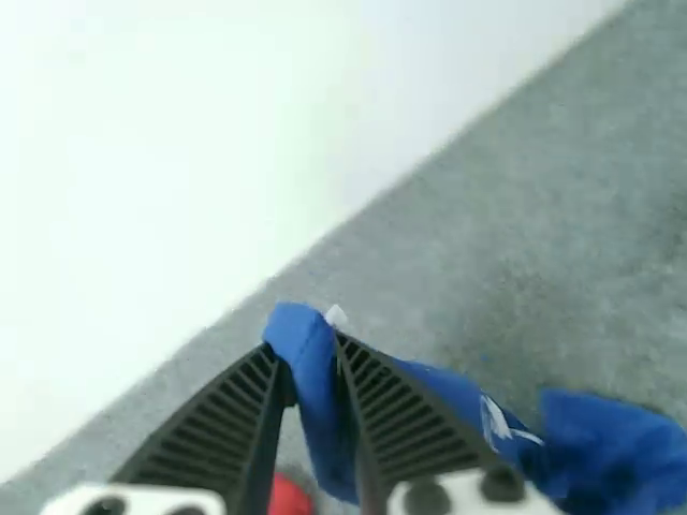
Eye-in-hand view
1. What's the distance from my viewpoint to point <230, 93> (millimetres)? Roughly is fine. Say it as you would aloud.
four hundred fifty-one millimetres
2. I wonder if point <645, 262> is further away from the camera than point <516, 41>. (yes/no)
no
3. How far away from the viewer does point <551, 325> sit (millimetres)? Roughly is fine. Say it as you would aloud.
four hundred nine millimetres
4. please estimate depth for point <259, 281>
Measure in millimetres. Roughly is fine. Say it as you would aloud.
five hundred eighty-one millimetres
